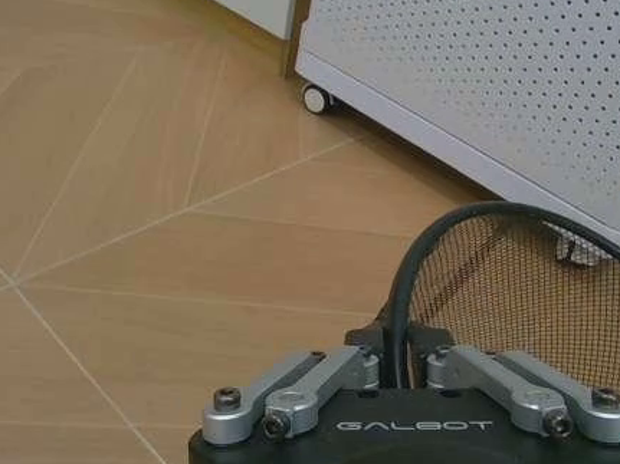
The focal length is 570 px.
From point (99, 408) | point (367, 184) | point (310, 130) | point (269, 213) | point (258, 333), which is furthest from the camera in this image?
point (310, 130)

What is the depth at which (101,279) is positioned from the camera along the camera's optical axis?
600mm

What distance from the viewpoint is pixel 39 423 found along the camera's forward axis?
1.558ft

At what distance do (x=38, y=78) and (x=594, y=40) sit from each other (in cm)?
77.8

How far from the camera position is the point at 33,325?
54.4 centimetres

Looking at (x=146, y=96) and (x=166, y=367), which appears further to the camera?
(x=146, y=96)

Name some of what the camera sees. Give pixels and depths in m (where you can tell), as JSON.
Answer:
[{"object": "trash bin", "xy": [596, 332]}, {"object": "white appliance", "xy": [553, 16], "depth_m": 0.594}]

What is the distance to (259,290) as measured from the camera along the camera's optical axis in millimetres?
622

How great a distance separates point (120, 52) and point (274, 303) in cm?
61.5

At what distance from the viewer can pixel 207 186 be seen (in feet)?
2.453

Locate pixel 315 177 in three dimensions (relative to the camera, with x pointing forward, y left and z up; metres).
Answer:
(0.804, -0.010, 0.078)

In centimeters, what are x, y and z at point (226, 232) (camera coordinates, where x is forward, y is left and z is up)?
(68.5, 9.7, 0.1)

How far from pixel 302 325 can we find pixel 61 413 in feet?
0.750

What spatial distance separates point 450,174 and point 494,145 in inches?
6.35

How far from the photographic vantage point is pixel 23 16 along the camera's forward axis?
103.9 centimetres

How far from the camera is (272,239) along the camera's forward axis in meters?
0.689

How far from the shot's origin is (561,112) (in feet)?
2.071

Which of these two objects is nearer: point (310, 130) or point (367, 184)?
point (367, 184)
